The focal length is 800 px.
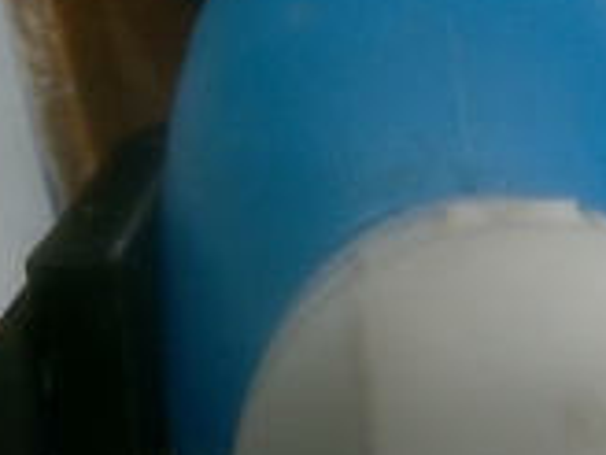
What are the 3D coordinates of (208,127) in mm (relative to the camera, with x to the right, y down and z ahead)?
(-10, -10, 83)

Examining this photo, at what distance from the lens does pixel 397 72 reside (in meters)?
0.075

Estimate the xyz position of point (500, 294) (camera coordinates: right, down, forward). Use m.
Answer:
(0.014, 0.005, 0.058)

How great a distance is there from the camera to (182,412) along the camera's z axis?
0.083 metres

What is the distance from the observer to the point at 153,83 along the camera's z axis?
14.8 cm

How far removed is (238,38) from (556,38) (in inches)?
1.30

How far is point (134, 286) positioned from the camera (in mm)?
80

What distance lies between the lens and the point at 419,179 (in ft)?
0.228

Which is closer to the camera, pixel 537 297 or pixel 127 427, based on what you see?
pixel 537 297

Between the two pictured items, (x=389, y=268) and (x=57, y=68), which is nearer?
(x=389, y=268)

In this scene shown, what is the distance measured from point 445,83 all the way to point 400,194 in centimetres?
1.2

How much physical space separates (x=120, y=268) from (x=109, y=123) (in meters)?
0.035

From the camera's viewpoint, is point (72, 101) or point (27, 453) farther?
point (72, 101)

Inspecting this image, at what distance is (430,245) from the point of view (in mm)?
62

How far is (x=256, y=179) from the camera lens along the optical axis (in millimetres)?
77

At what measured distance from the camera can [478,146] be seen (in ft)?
0.231

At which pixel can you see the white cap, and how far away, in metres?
(530,423), 0.053 metres
